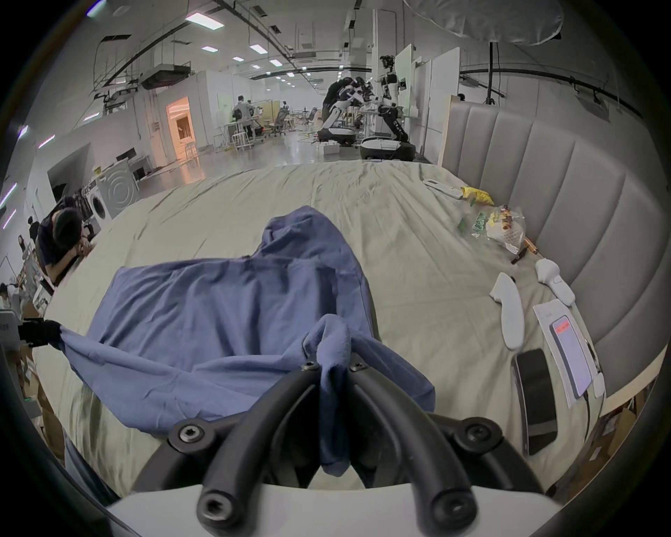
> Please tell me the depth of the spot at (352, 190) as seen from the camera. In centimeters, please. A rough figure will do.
56
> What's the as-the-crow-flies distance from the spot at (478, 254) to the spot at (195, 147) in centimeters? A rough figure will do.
749
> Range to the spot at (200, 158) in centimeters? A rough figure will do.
419
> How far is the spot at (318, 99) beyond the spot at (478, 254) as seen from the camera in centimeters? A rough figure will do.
440
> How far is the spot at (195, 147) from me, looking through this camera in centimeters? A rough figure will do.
455
